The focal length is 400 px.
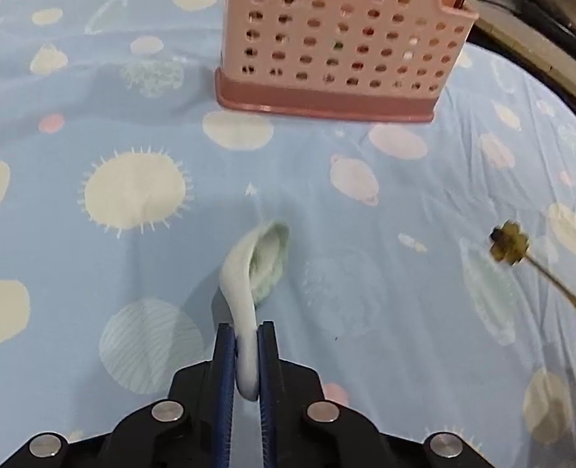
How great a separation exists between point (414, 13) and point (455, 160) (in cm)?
12.1

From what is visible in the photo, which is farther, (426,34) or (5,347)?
(426,34)

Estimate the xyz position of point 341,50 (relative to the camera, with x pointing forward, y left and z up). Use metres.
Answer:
(0.252, -0.039, 0.124)

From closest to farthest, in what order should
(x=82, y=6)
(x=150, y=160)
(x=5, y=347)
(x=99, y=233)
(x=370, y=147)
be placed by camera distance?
(x=5, y=347)
(x=99, y=233)
(x=150, y=160)
(x=370, y=147)
(x=82, y=6)

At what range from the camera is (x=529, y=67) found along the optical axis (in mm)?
537

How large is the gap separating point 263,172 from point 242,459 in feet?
0.541

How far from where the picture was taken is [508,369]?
0.201 m

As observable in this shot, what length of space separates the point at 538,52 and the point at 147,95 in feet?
2.010

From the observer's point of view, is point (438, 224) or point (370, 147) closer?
point (438, 224)

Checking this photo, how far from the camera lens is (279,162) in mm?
254

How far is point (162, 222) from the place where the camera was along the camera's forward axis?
210 millimetres

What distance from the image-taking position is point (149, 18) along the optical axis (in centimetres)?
33.1

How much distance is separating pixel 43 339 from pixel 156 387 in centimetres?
5.9

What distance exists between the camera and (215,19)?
13.65 inches

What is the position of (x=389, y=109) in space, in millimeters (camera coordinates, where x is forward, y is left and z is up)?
(304, -83, 99)

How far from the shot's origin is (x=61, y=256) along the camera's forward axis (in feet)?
0.603

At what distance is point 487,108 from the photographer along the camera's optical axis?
363 millimetres
